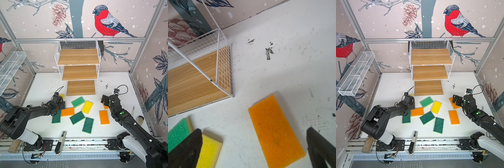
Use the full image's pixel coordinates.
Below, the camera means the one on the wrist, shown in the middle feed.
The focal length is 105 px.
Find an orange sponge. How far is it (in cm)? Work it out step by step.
Position in the image: (276, 131)
Edges: (259, 141), (289, 125)
Span in the image = √((289 − 259)² + (141 − 125)²) = 34 px
Physical span ≈ 6.7 cm
Distance = focal length × physical span / span in the image = 105 × 6.7 / 34 = 20.7 cm
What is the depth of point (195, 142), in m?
0.084
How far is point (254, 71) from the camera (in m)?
0.314
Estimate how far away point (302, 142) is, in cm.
19.9
